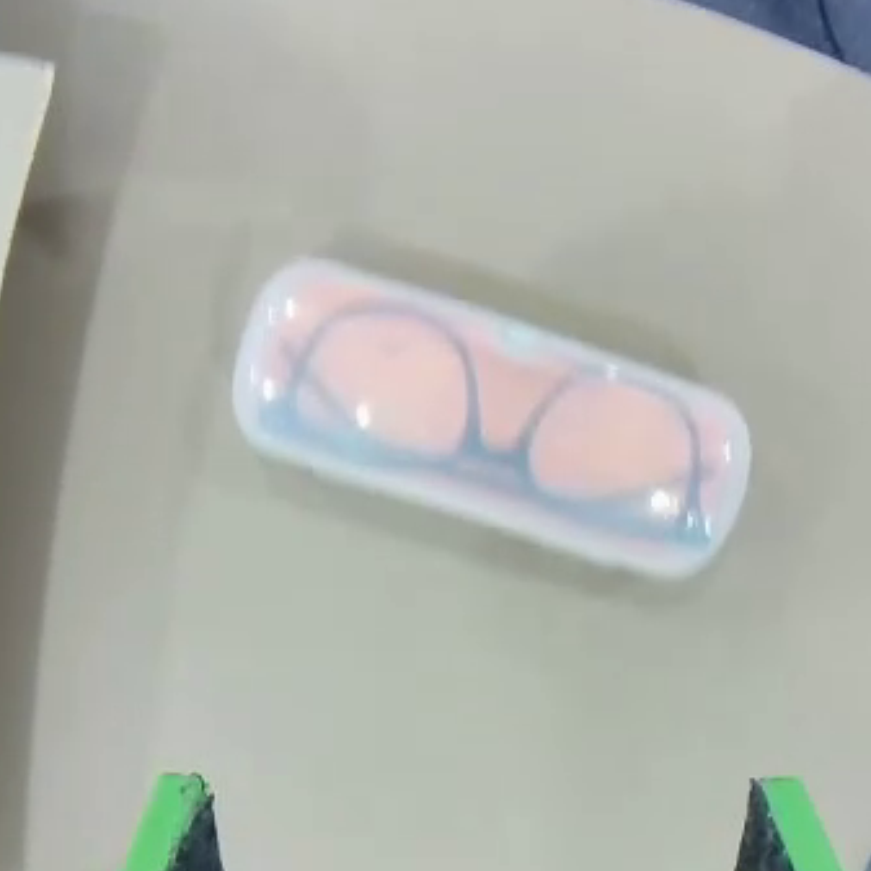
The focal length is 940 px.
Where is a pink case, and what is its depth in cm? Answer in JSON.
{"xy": [492, 456], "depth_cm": 29.9}
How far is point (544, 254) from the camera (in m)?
0.29
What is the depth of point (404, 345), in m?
0.29
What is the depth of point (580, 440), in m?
0.30
